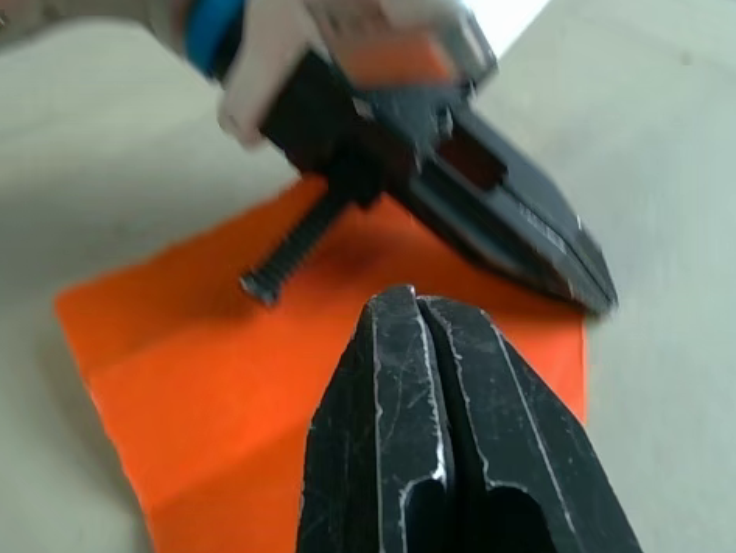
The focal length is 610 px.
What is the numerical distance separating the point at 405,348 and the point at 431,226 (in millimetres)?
104

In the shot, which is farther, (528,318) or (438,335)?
(528,318)

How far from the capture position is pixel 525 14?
106 millimetres

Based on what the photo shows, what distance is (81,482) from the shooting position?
0.533ft

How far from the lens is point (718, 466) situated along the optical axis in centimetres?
15.2

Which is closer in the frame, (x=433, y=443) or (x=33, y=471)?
(x=433, y=443)

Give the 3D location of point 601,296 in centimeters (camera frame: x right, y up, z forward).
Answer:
(6.9, -0.6, 18.0)

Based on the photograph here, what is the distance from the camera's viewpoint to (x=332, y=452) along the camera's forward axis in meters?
0.067

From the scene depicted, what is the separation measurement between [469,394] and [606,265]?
0.133m

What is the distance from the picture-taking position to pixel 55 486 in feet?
0.532

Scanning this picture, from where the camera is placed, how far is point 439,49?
0.354 feet

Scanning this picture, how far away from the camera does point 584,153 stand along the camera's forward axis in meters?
0.233

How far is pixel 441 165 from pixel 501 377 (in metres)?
0.105

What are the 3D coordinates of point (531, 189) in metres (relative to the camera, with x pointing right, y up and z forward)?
(0.048, 0.025, 0.175)

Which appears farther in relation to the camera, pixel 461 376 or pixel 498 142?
pixel 498 142

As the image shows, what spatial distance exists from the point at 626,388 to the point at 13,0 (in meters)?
0.197

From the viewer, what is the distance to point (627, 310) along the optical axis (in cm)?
18.5
